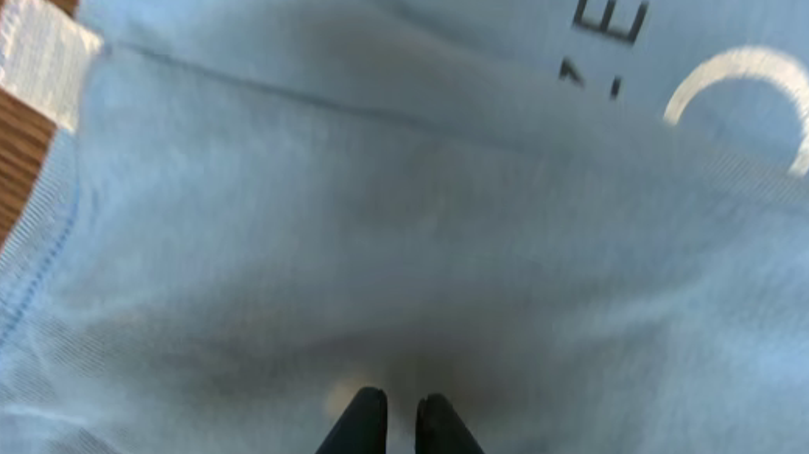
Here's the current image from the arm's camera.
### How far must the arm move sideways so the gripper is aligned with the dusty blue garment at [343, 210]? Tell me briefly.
1.4 cm to the left, approximately.

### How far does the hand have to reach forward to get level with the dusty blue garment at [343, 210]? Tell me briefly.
Roughly 3.8 cm.

